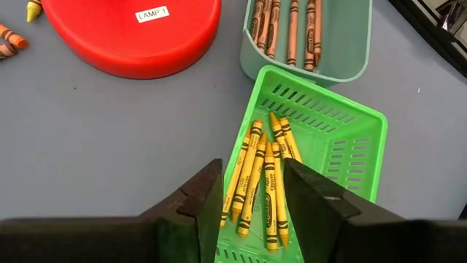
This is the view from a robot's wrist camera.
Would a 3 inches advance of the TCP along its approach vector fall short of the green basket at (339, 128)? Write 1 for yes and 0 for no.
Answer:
1
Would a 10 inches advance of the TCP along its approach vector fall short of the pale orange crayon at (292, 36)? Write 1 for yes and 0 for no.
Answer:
0
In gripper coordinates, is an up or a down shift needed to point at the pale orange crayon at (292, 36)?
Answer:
up
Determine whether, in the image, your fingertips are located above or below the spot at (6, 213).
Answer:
above
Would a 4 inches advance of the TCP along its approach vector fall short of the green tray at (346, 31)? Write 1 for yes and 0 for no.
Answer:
1
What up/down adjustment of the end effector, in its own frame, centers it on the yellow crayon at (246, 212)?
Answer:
down 3.0 inches
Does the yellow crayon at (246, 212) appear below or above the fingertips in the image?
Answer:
below
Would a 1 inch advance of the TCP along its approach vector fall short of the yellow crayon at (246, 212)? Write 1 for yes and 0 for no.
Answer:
1
